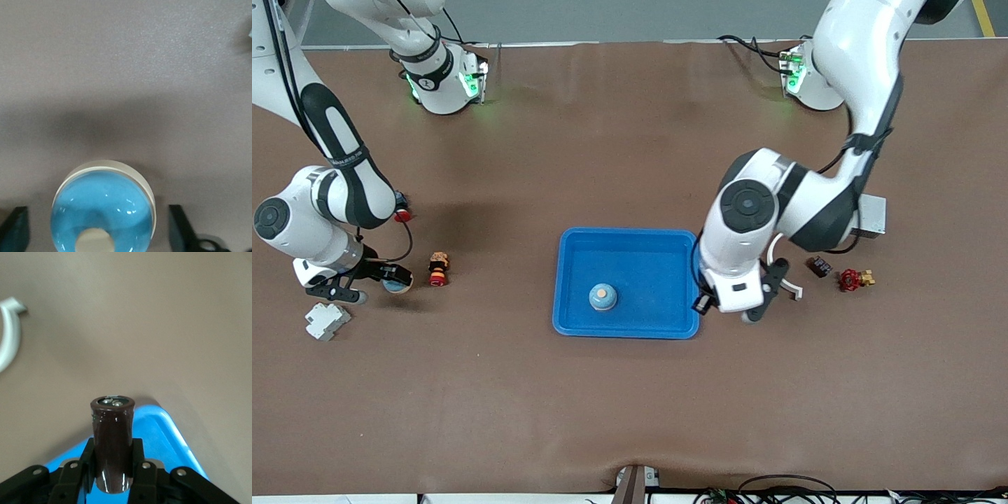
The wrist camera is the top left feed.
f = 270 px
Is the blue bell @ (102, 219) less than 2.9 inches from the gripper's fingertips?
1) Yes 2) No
1)
